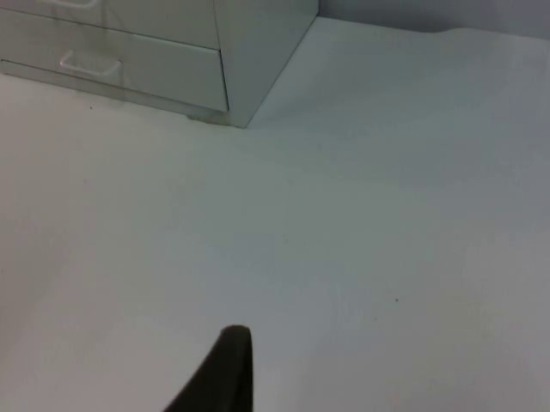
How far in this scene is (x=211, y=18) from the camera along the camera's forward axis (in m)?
0.497

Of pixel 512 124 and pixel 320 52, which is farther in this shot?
pixel 320 52

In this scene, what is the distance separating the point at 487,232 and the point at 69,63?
0.489 m

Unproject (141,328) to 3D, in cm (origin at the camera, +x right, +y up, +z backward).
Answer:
(-10.9, -8.9, -43.4)

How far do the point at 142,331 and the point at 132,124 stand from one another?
0.271 metres

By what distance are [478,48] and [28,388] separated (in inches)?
25.15

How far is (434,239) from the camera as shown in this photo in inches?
19.10

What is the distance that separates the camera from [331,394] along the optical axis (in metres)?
0.394

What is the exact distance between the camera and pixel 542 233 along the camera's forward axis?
1.596 feet

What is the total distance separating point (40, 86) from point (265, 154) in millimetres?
308

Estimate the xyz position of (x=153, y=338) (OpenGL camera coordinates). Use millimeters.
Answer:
(-98, -96, -428)

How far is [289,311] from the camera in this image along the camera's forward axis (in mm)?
441

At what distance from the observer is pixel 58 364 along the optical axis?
41.5 cm

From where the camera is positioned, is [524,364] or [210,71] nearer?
[524,364]

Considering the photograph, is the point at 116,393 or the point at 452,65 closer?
the point at 116,393

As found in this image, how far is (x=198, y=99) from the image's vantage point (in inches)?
22.95

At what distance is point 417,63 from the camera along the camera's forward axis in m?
0.670
